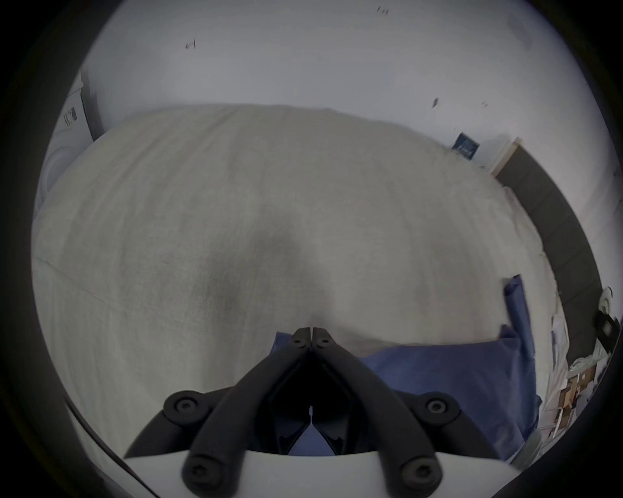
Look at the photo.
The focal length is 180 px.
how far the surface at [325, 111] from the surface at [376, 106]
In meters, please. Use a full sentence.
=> Going straight from the surface at [325, 111] to the surface at [376, 106] covers 0.236 m.
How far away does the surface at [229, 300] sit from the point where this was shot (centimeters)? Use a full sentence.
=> Seen from the camera, the surface at [229, 300] lies at a depth of 14.8 cm.
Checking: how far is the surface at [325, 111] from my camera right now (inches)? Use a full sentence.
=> Along the camera's viewing axis, the surface at [325, 111] is 19.9 in out.
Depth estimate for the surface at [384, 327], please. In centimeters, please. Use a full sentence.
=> The z-distance from the camera to the surface at [384, 327] is 16.1 cm.
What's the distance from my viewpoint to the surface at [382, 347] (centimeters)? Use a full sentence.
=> Looking through the camera, the surface at [382, 347] is about 15.0 cm away.
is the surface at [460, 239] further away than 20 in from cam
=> no
